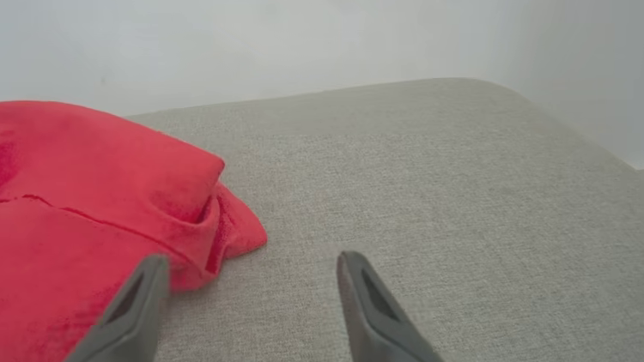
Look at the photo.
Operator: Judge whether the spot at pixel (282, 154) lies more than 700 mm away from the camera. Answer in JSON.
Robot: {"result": false}
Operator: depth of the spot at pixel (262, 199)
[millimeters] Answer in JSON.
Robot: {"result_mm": 292}
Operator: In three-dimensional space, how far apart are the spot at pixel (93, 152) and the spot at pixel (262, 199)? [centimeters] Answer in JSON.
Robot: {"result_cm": 11.3}
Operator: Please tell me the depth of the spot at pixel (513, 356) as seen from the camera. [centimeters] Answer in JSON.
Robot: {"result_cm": 19.9}
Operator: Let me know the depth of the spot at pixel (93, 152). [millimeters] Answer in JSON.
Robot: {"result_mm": 218}
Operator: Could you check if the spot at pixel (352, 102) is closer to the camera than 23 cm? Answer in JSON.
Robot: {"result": false}
